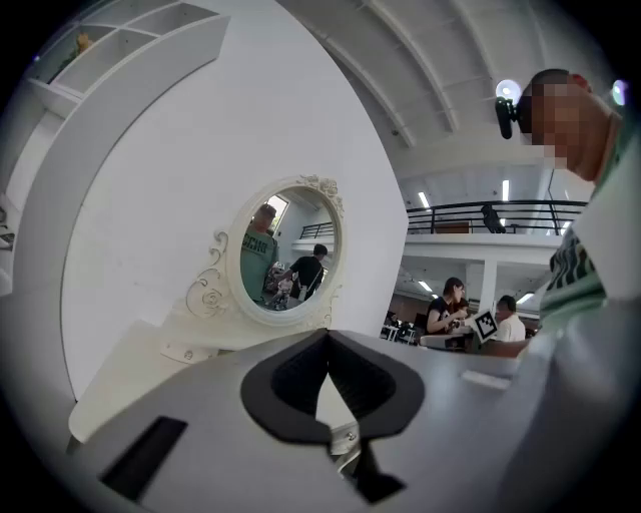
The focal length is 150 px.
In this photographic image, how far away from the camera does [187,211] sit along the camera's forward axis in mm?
395

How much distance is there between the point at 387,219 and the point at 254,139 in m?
1.018

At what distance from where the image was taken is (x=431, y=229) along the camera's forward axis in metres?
3.069

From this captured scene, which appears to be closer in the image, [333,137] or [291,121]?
[291,121]

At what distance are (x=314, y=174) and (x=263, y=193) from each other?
0.263 m

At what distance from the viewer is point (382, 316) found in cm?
117.9

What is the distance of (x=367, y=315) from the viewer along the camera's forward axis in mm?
1014

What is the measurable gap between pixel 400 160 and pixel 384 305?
513.3cm

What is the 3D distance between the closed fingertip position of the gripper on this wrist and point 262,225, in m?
0.560

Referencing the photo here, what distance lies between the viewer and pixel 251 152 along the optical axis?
0.499 meters

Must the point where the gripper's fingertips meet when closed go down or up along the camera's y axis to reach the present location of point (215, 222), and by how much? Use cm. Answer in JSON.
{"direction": "up", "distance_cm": 16.4}

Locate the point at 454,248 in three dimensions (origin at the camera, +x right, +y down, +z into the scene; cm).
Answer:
(256.2, -12.7, 241.8)

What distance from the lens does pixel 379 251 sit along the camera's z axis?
1.056 metres

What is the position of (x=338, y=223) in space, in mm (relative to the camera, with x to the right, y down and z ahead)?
(79, -167, 788)

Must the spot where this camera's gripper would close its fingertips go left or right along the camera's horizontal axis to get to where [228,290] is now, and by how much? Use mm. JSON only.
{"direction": "left", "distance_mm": 342}

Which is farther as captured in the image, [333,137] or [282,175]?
[333,137]

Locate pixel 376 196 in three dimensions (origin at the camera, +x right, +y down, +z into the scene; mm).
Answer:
(380, -421, 1014)

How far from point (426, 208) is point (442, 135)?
8.779 ft

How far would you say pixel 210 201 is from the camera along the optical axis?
1.426 ft

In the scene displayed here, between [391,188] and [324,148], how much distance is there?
2.460 feet

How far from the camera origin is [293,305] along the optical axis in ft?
2.254

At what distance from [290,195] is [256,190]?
0.164 metres

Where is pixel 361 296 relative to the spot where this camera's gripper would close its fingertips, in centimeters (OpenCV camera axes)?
(23.8, 21.0, 83.6)

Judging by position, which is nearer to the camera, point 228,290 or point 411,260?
point 228,290

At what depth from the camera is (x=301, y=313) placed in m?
0.660

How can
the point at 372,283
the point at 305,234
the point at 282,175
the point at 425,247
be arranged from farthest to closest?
the point at 425,247 > the point at 372,283 > the point at 305,234 > the point at 282,175

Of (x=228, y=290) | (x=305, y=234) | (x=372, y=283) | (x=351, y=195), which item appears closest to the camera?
(x=228, y=290)
